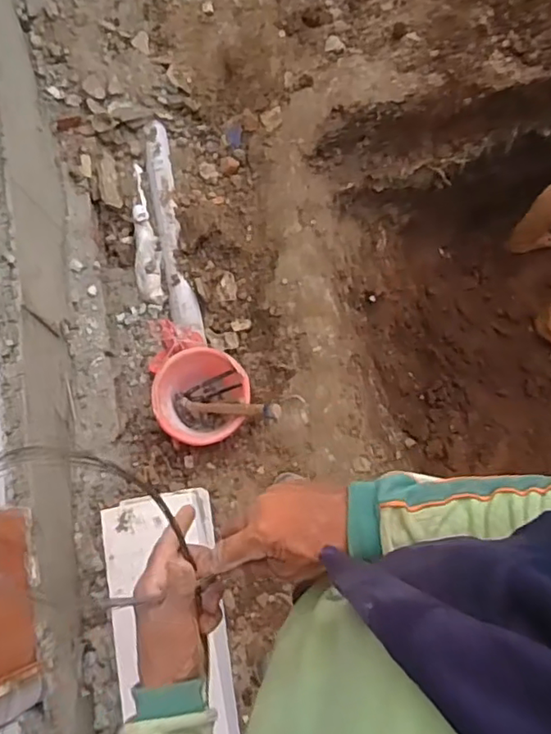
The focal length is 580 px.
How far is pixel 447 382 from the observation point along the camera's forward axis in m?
2.01

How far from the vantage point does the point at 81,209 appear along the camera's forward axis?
1.68m

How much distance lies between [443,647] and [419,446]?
1.78m

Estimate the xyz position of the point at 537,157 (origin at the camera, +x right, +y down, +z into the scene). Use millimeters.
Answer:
(914, -731, 2031)

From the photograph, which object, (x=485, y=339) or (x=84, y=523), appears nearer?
(x=84, y=523)

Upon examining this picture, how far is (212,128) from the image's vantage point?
1813 mm

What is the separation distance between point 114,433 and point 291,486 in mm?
1091

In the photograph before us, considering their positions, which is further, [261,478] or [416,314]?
[416,314]

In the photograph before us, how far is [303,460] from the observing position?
1.45m

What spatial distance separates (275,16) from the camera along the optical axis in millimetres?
1794

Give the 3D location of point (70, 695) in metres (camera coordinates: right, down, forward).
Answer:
(-0.401, 0.643, 1.137)

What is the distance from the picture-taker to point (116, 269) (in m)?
1.73

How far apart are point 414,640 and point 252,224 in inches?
61.19

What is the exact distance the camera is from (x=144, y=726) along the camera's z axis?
17.82 inches

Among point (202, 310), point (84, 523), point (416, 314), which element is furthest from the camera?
point (416, 314)

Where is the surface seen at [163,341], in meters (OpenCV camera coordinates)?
(-0.311, -0.072, 1.618)

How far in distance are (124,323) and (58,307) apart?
220 millimetres

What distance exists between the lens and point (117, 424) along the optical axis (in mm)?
1521

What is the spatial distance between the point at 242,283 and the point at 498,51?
1044mm

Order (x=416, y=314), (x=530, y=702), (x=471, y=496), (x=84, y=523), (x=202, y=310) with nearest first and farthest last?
(x=530, y=702) → (x=471, y=496) → (x=84, y=523) → (x=202, y=310) → (x=416, y=314)

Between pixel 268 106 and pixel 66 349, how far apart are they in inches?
37.70

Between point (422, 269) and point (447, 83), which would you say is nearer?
point (447, 83)

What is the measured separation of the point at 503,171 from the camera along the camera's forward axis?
2059mm
